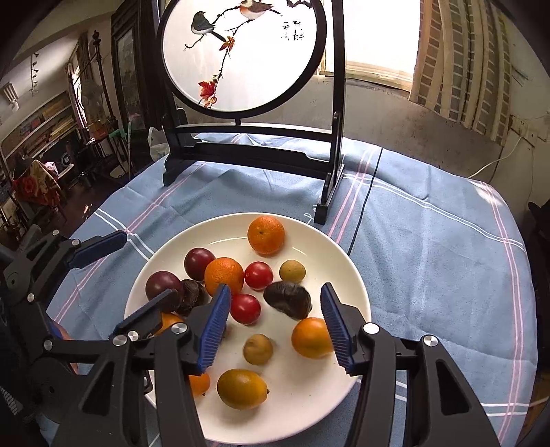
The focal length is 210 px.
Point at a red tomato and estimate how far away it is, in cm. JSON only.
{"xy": [258, 273], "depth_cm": 21.2}
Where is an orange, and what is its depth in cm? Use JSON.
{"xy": [266, 230], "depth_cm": 23.6}
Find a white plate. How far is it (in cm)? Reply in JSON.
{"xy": [306, 388], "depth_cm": 14.9}
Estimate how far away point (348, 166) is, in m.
0.399
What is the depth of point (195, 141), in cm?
44.6
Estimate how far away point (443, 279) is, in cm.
21.4
